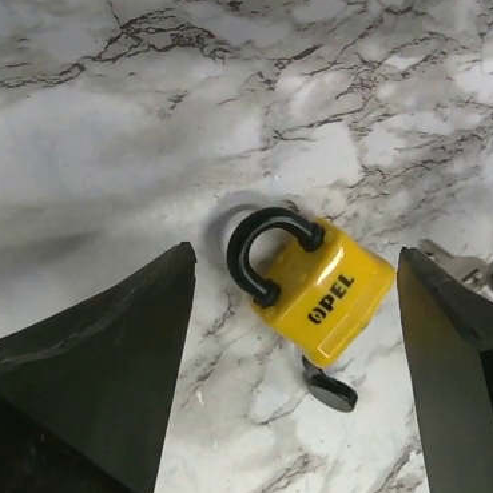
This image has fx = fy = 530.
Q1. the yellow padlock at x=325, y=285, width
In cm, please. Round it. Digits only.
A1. 4

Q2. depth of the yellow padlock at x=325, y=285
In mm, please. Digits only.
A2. 189

